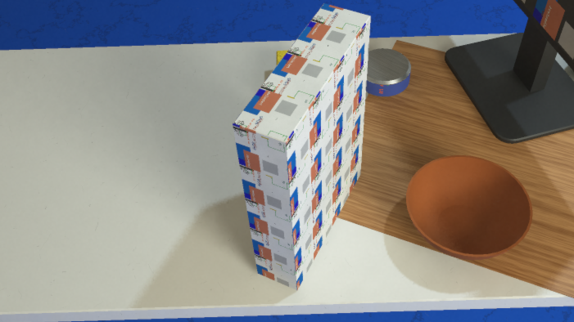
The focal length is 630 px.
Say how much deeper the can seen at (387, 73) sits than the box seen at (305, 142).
Just about 35.9 cm.

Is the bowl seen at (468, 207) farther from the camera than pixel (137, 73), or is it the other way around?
The farther one is pixel (137, 73).

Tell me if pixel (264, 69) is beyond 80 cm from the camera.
Yep

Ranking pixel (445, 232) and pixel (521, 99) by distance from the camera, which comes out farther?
Pixel (521, 99), it's more distant.

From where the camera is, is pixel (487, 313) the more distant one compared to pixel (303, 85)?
Yep

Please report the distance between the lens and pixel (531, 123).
93.4 cm.

